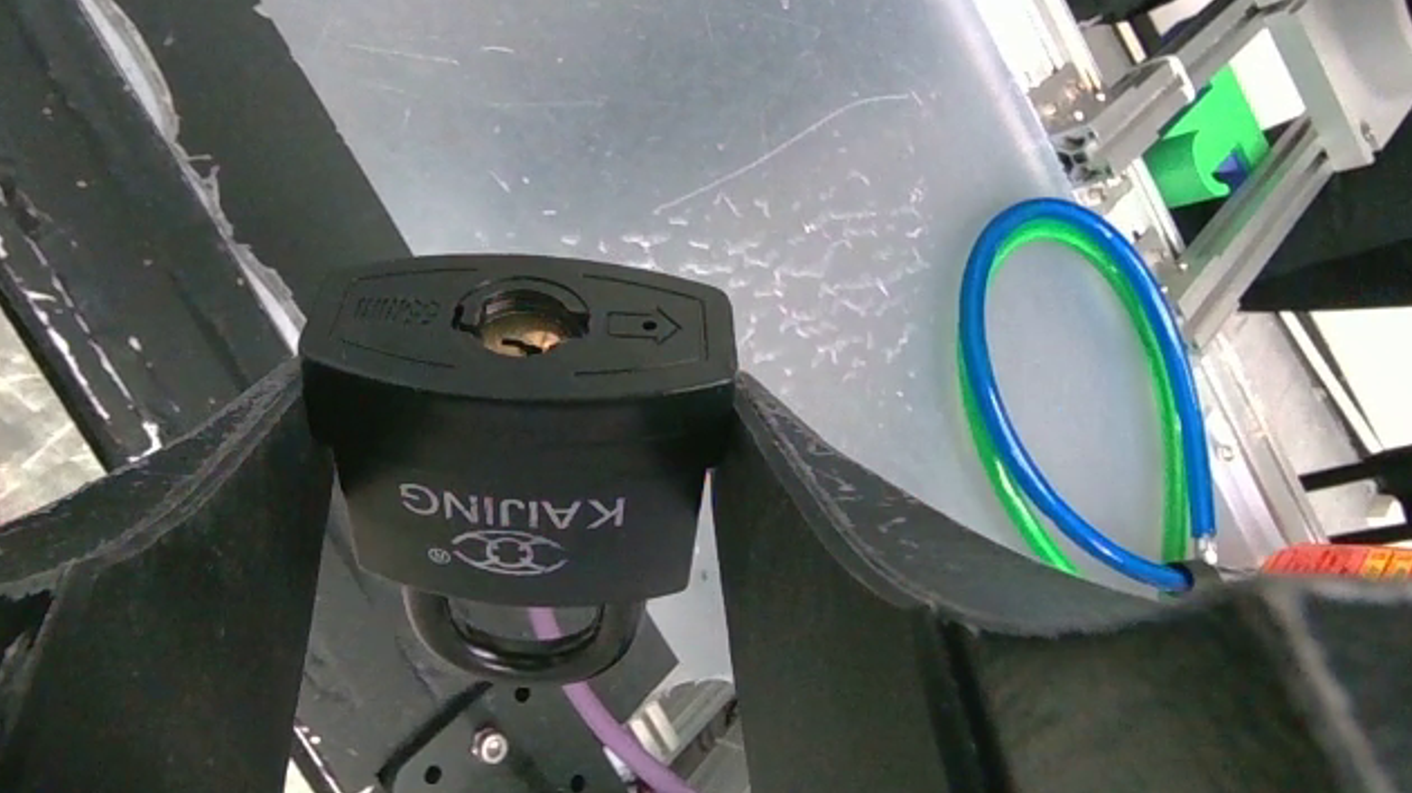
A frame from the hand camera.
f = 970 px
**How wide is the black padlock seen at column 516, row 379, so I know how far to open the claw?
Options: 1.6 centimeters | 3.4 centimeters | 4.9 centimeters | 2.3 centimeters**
4.9 centimeters

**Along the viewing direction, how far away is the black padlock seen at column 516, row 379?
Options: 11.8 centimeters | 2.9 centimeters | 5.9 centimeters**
11.8 centimeters

